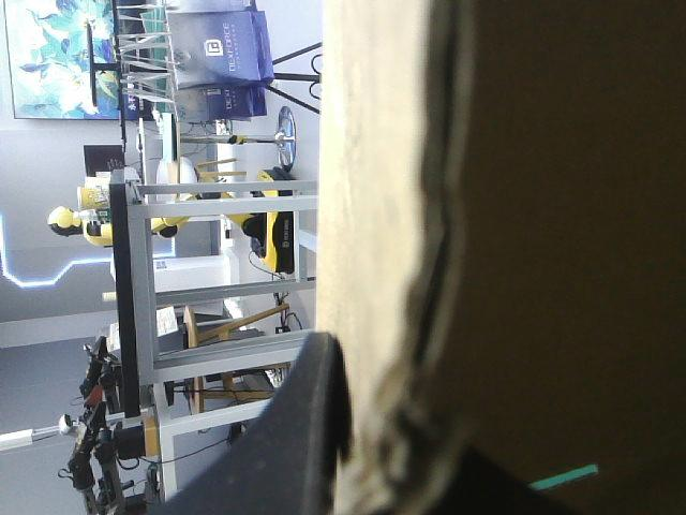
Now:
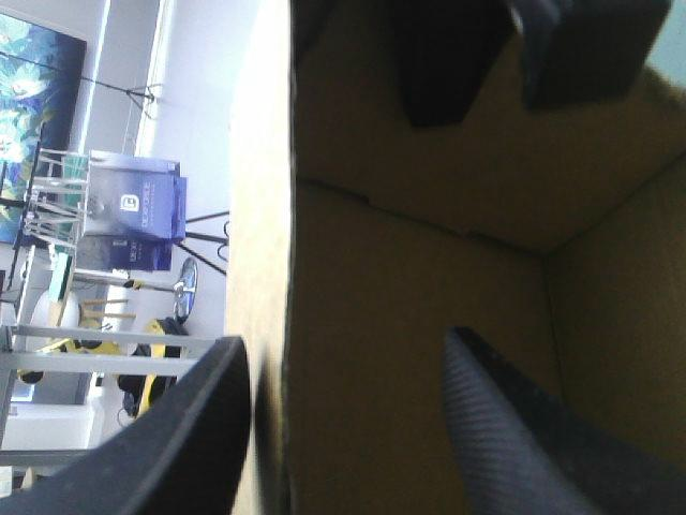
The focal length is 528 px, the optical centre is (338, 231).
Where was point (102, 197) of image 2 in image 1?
[186, 46]
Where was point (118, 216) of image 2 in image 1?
[206, 63]
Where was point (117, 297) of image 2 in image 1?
[226, 157]
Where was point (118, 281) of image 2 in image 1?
[222, 138]
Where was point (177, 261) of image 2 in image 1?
[272, 105]
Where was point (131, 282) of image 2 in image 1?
[234, 138]
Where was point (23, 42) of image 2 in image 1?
out of view
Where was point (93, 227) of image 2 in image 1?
[185, 79]
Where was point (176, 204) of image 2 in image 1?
[259, 42]
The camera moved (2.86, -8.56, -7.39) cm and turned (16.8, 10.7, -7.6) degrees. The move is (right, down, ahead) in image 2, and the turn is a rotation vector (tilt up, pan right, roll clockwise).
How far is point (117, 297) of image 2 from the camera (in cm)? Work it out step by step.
Same point in image 1: (226, 157)
Lens distortion: small
Without the rotation = (226, 157) rotated by (-16.8, -10.7, 7.6) degrees = (118, 291)
Disparity in y = 291 - 297 = -6 px, too small to triangulate
Estimated depth ≈ 574.6 cm
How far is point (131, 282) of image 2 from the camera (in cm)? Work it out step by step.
Same point in image 1: (234, 138)
Lens distortion: small
Without the rotation = (234, 138) rotated by (-16.8, -10.7, 7.6) degrees = (132, 273)
Disparity in y = 273 - 282 = -9 px, too small to triangulate
Estimated depth ≈ 556.0 cm
